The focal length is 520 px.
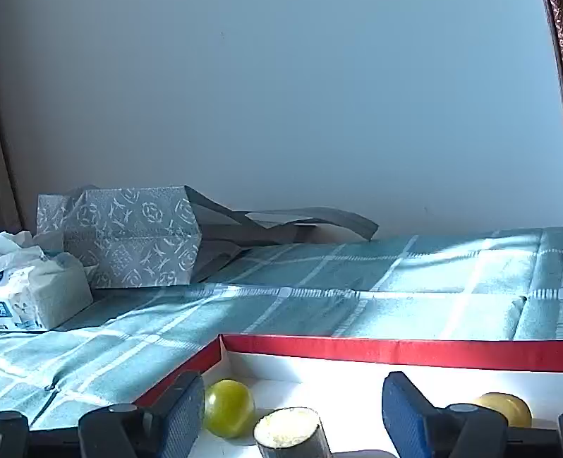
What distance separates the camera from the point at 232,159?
897mm

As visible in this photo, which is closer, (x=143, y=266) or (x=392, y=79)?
(x=143, y=266)

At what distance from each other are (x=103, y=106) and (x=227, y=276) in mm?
591

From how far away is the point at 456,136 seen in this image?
0.69 m

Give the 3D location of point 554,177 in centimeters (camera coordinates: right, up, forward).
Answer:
(35.4, 7.1, 62.1)

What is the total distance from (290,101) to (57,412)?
58.8 cm

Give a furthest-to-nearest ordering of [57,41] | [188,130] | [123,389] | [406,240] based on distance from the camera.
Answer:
[57,41] → [188,130] → [406,240] → [123,389]

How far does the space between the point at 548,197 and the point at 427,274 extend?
0.875ft

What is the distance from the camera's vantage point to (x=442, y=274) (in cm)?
48.5

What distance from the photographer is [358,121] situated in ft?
2.50

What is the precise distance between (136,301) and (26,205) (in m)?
0.81

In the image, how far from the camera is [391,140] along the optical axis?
74.2 cm

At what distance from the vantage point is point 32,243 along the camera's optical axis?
0.62 m

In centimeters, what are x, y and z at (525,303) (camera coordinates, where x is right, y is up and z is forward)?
(19.3, -5.8, 38.5)

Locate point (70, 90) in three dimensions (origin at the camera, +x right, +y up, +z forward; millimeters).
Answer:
(-457, 303, 1056)

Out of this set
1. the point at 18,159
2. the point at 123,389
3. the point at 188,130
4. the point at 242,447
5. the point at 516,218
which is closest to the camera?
the point at 242,447

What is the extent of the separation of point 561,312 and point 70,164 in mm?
1046

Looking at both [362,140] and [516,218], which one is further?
[362,140]

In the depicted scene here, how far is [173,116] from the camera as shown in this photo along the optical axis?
93.7cm

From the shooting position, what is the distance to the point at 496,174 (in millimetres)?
668

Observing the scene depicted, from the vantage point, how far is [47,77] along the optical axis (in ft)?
3.55

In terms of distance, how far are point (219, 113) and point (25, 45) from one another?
1.942ft
